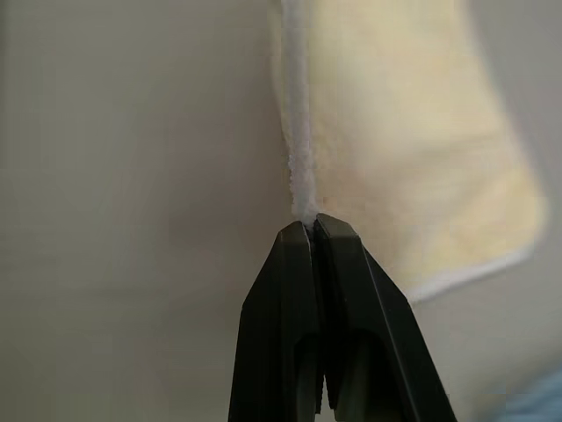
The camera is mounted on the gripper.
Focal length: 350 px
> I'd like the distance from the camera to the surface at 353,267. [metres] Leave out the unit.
0.068
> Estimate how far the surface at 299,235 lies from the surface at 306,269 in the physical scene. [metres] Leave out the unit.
0.013
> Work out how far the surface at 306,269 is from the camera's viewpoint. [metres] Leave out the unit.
0.068
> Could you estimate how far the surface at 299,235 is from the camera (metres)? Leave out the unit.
0.080
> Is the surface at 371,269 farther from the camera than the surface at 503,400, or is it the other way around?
surface at 503,400
